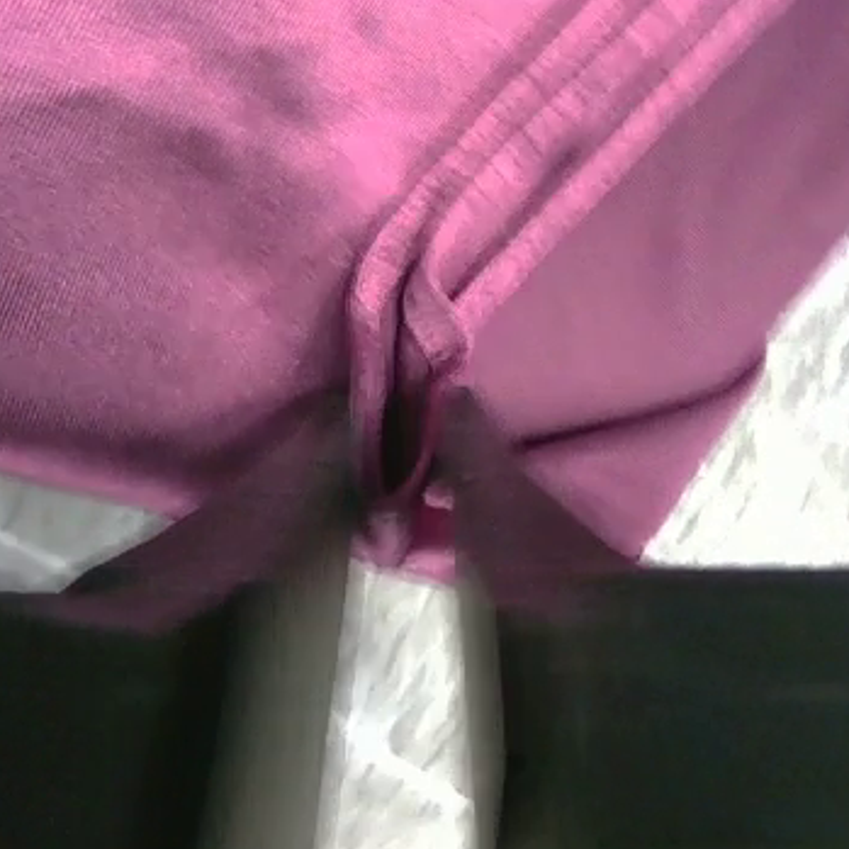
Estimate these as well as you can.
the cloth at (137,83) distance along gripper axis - 1.2 cm
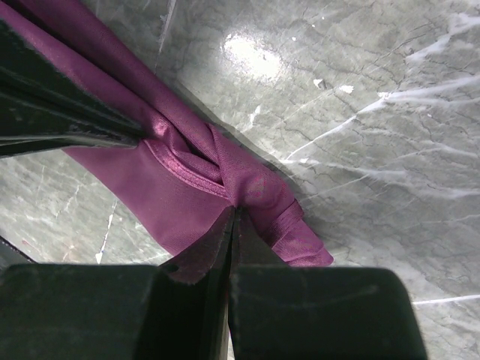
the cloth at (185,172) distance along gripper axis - 1.4 cm
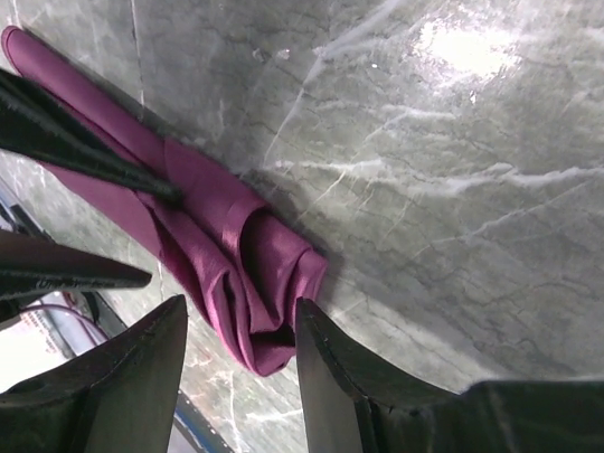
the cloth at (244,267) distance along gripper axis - 2.4 cm
